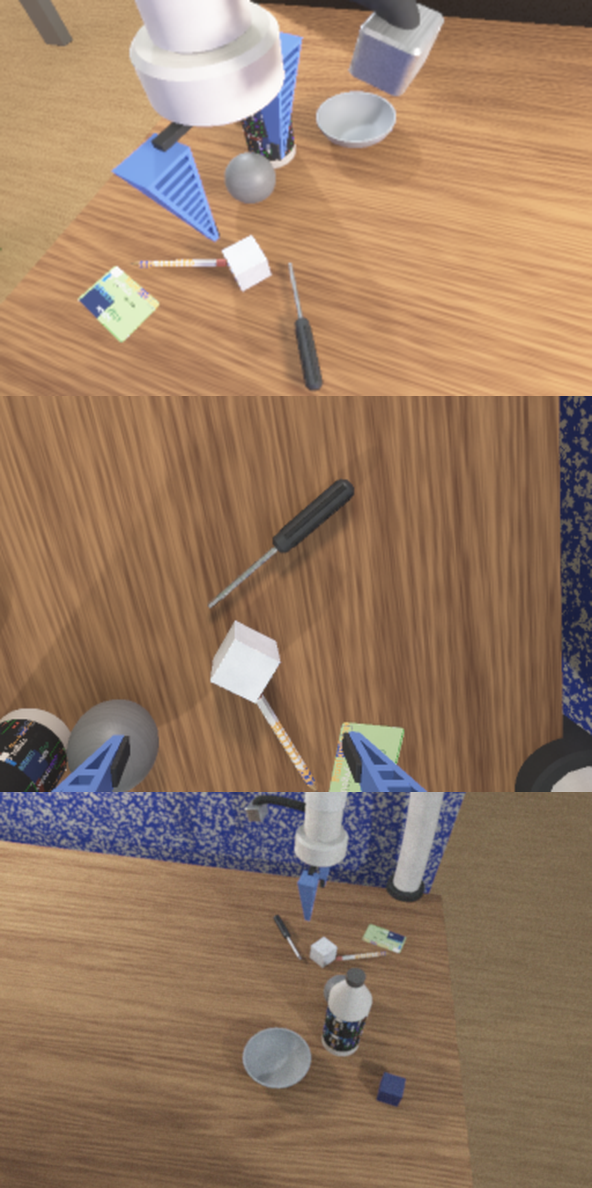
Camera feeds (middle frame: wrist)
What is the fingertip distance to the screwdriver at column 299, row 528? Roughly is fine. Answer in a sentence. -> From the end effector fingertips to the screwdriver at column 299, row 528 it is 16 cm.
Right or left: which way to slide the gripper toward the ball at column 117, row 724? Answer in a sentence. -> To center on the ball at column 117, row 724, the arm must translate left.
How far forward until the jaws are level with the pencil at column 287, row 742? Roughly is fine. Answer in a sentence. -> The forward offset of the pencil at column 287, row 742 from the gripper's fingertips along the gripper's axis is 14 cm.
Gripper needs to go left or right to reach the card at column 341, row 777? Answer in a sentence. -> Measured against the claw, the card at column 341, row 777 lies right.
Does the pencil at column 287, row 742 appear on the right-hand side relative to the gripper? Yes or no? -> Yes.
